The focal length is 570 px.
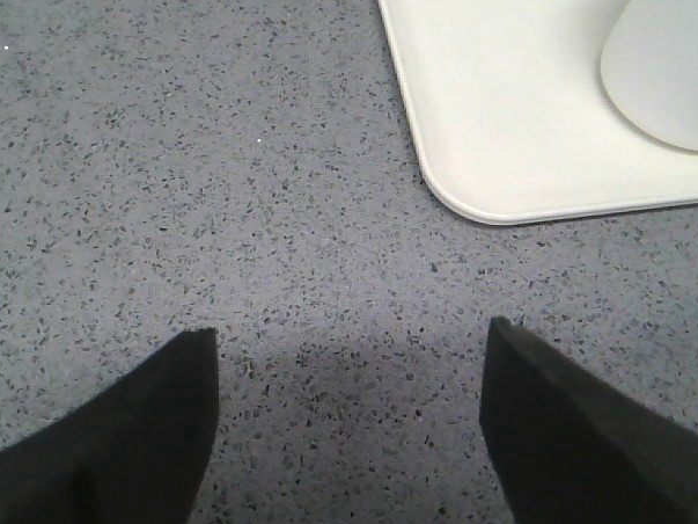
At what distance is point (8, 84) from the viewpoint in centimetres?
26.3

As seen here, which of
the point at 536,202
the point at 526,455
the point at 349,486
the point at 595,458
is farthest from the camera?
the point at 536,202

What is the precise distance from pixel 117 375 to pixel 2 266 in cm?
6.6

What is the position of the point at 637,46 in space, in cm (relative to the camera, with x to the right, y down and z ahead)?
(13.1, -9.8, 25.7)

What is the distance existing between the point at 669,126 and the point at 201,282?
0.734ft

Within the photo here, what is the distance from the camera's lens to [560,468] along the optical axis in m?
0.084

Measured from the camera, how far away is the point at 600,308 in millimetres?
240

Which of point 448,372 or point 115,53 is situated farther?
point 115,53

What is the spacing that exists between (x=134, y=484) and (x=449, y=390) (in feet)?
0.526

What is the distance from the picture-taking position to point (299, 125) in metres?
0.266

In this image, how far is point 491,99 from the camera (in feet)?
0.922

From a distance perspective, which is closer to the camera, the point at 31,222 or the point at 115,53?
the point at 31,222

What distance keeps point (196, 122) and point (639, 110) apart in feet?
0.687

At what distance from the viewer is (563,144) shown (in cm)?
27.3

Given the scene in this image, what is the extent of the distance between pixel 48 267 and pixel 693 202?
28.0cm

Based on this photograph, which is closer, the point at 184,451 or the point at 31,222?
the point at 184,451

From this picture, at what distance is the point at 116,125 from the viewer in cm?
25.8

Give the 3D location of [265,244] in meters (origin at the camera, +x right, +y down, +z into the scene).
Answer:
(-0.035, -0.008, 0.240)

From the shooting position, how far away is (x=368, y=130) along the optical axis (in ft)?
0.880

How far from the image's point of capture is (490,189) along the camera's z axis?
258 millimetres

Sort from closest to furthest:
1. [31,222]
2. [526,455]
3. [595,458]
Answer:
[595,458], [526,455], [31,222]

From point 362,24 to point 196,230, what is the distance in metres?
0.144

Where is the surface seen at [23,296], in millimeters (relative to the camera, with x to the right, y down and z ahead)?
(-125, 13, 223)
